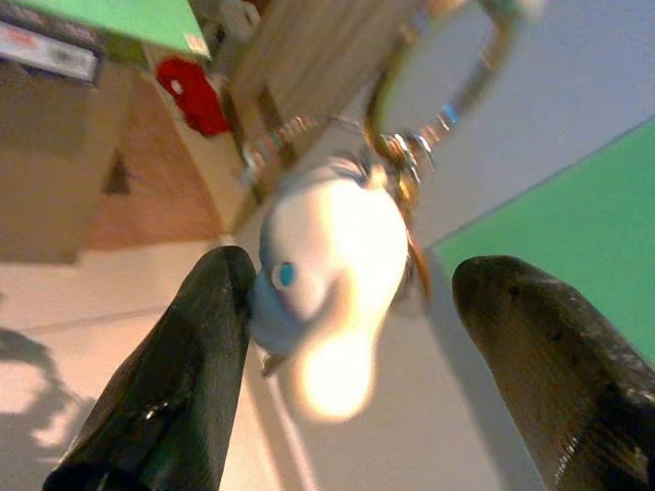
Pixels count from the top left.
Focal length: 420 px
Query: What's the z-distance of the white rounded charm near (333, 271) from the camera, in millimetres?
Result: That's 78 mm.
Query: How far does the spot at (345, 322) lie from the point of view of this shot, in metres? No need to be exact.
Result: Approximately 0.08 m.
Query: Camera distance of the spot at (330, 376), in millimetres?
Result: About 81 mm from the camera.
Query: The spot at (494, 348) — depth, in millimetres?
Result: The depth is 85 mm.
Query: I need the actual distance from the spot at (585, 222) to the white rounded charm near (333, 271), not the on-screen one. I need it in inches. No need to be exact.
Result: Roughly 16 in in a straight line.
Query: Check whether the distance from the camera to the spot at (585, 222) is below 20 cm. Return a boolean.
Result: false
